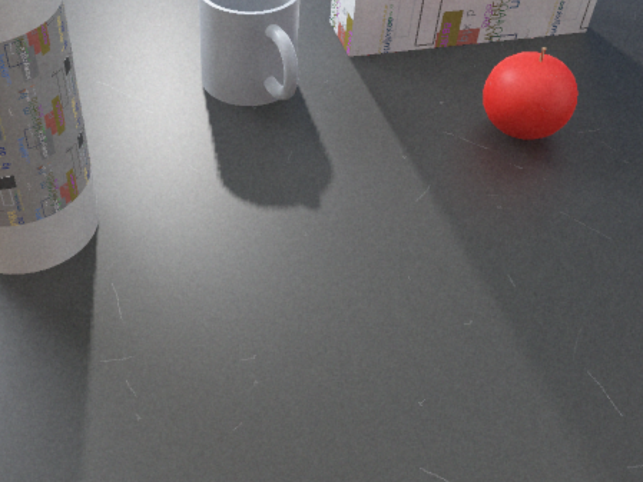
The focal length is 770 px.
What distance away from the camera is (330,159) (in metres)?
0.536

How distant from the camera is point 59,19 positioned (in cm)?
36.5

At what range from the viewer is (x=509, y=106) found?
53.3cm

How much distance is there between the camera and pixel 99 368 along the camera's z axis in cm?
40.3

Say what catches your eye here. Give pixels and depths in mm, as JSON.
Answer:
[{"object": "mug", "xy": [249, 36], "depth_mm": 528}]

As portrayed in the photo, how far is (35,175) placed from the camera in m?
0.397

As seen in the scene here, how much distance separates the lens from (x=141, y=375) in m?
0.403

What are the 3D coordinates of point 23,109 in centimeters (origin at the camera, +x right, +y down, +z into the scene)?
(-14.8, -6.5, 36.7)

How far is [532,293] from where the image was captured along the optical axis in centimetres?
46.4

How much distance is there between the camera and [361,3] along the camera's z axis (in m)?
0.594
